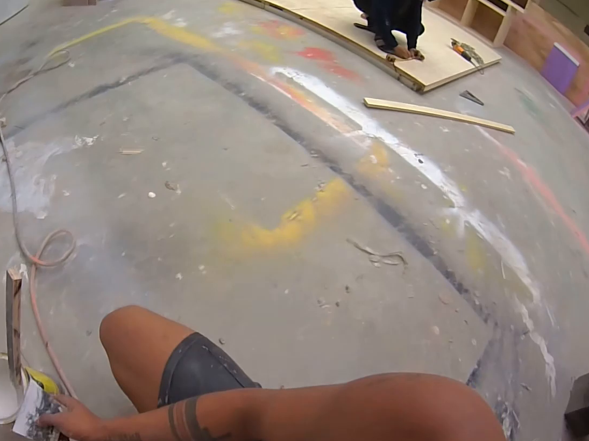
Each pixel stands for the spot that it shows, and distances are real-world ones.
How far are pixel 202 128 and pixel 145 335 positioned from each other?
0.959 m

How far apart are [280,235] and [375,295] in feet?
1.159

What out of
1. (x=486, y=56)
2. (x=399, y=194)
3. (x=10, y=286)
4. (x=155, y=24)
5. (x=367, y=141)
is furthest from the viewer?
(x=486, y=56)

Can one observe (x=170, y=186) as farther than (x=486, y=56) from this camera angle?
No

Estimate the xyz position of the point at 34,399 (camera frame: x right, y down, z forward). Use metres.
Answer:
(-0.426, 0.306, 0.367)

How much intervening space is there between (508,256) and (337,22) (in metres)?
1.928

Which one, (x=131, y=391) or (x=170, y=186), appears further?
(x=170, y=186)

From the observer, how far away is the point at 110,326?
515 millimetres

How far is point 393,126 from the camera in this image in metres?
1.565

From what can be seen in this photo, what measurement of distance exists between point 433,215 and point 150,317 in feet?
3.594

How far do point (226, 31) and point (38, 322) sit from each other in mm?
1960

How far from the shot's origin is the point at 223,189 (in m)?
1.093

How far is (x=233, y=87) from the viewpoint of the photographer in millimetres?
1480

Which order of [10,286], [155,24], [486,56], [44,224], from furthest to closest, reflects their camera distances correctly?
[486,56] > [155,24] > [44,224] > [10,286]

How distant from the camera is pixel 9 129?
1068mm

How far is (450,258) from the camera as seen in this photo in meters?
1.142

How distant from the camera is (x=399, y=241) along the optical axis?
1132 mm

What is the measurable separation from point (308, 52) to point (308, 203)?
1.266 metres

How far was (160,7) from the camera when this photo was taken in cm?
205.1

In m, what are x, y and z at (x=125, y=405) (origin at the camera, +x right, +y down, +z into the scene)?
(-0.386, 0.447, 0.621)

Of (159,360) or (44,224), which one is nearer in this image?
(159,360)

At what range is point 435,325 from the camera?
964 millimetres

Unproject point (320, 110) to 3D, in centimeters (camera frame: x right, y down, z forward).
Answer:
(13.6, -51.2, 149.3)
